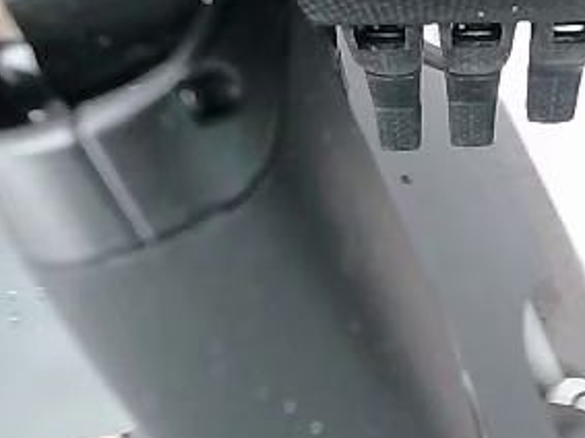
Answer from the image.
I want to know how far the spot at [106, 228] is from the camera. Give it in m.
Approximately 0.064 meters.
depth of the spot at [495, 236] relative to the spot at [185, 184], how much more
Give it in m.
Approximately 0.513 meters.
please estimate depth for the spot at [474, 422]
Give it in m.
Approximately 0.093 meters.
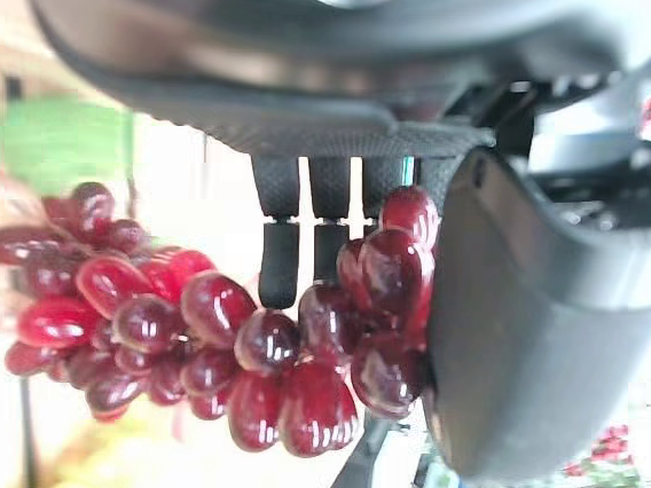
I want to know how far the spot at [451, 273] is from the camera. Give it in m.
Approximately 0.073 meters.
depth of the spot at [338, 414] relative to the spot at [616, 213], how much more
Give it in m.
Approximately 0.041 meters.
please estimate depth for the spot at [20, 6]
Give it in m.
Approximately 0.179 meters.
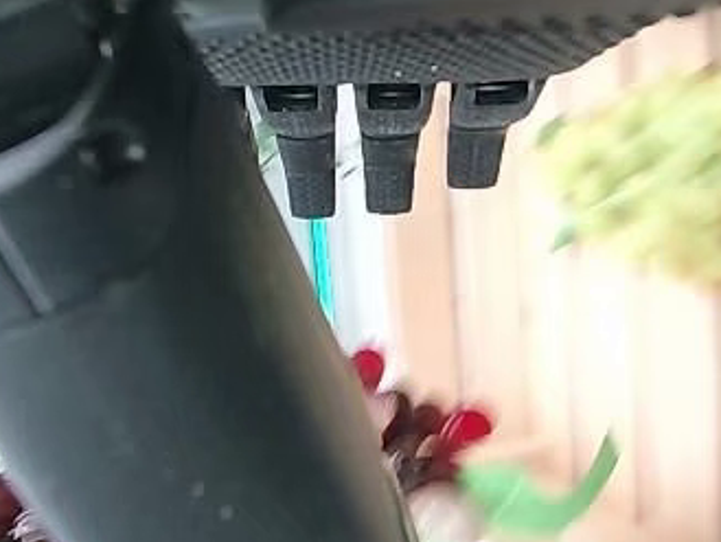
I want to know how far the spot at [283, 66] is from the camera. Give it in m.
Approximately 0.088 meters.
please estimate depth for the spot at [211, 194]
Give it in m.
Approximately 0.064 meters.
